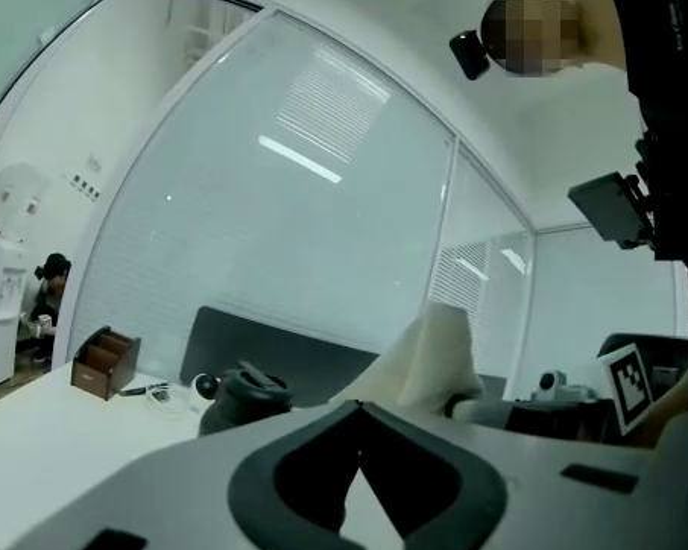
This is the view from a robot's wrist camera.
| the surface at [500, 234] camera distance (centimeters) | 138 |
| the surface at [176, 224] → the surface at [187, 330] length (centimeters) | 32 |
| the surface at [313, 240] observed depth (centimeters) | 80 |
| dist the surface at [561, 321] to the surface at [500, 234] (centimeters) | 83 |
